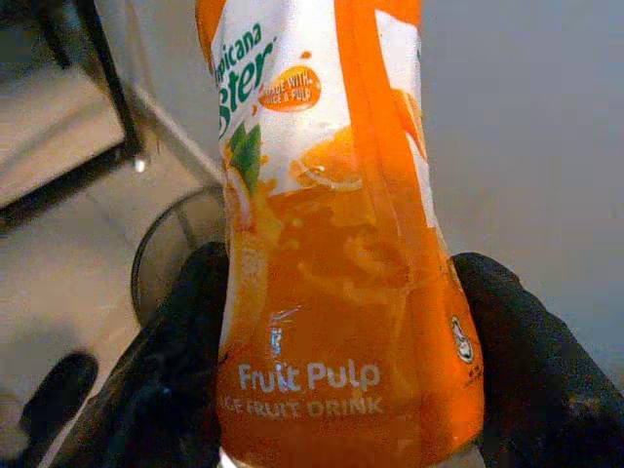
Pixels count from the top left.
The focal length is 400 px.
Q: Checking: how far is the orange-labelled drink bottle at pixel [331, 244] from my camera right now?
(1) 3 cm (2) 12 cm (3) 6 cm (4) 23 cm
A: (3) 6 cm
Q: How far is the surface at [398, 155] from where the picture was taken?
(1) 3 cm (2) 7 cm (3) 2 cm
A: (2) 7 cm
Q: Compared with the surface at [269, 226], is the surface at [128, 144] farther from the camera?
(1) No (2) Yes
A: (2) Yes
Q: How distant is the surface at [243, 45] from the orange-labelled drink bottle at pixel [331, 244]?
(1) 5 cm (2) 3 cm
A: (1) 5 cm
